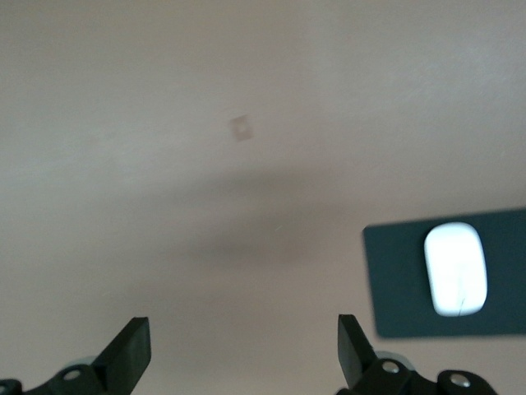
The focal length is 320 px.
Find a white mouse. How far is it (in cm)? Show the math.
Pixel: (455, 261)
Edge pixels: (449, 223), (464, 314)
Span in the image = sqrt((464 - 449)**2 + (314 - 223)**2) = 92 px
Actual span ~ 11.2 cm
Distance from the camera = focal length * actual span / span in the image = 320 * 11.2 / 92 = 39.0 cm
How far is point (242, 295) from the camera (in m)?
0.45
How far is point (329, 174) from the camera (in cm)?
38.8
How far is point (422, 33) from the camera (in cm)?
33.5
